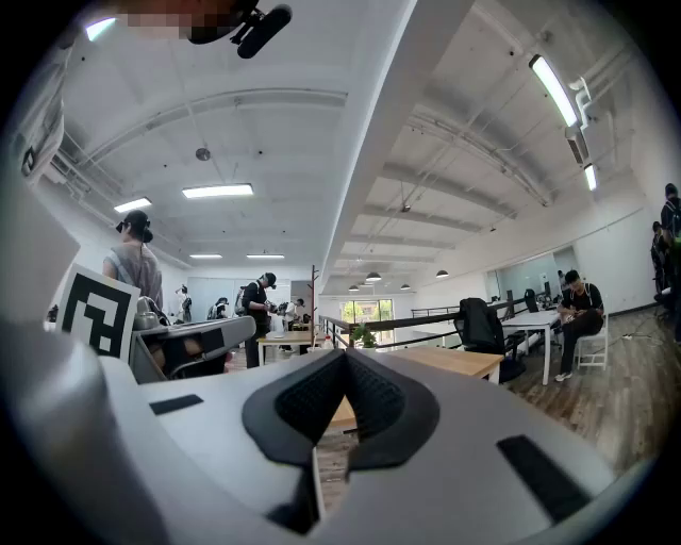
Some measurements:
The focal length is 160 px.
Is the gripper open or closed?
The gripper looks closed, with its fingertips touching or nearly touching.
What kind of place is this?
It is a large indoor workspace with white walls, desks and a wood-look floor.
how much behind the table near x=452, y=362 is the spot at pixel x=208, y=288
About 4.1 m.
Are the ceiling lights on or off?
On
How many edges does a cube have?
A cube has 12 edges.
